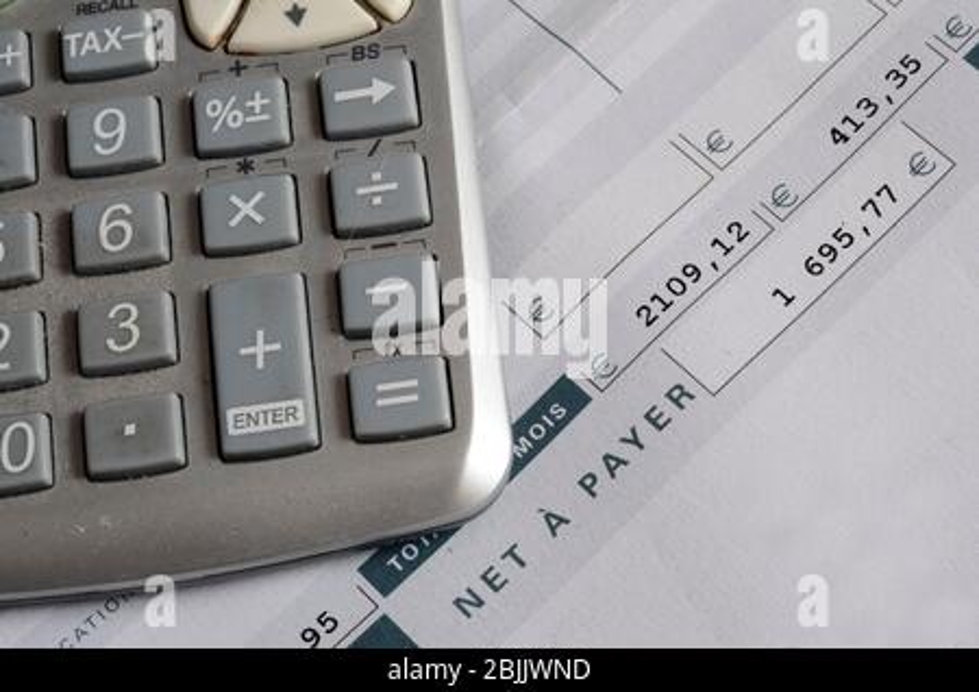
Looking at this photo, what's the depth of the arrow key at pixel x=370, y=99 (inches)? A rough figure will do. ~11 in
I want to know how far the arrow key at pixel x=370, y=99 is from the spot at x=109, y=336. (in inches) A rough figure will do. ~2 in
how far away is the gray rubber button at pixel x=264, y=368 from the camera in this shot
(in inches) A rough figure will do. ~11 in
